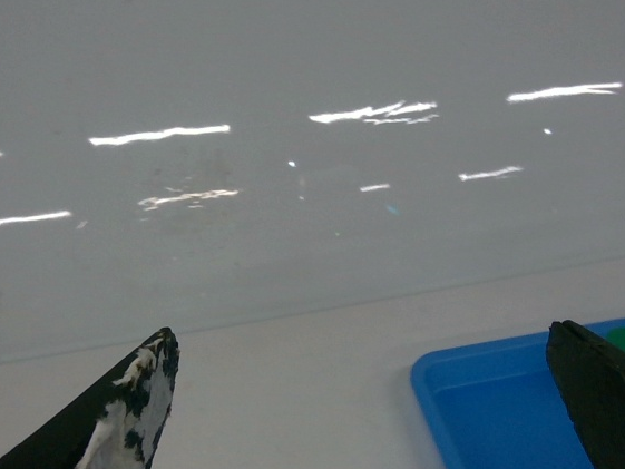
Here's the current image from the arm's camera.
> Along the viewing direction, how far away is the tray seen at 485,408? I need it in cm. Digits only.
41.0
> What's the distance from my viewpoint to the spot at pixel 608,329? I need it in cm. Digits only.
45.2
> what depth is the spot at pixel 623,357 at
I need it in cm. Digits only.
8.1
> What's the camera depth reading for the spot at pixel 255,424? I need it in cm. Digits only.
42.1
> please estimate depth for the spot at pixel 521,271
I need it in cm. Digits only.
59.9
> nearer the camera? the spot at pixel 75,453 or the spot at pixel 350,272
spot at pixel 75,453
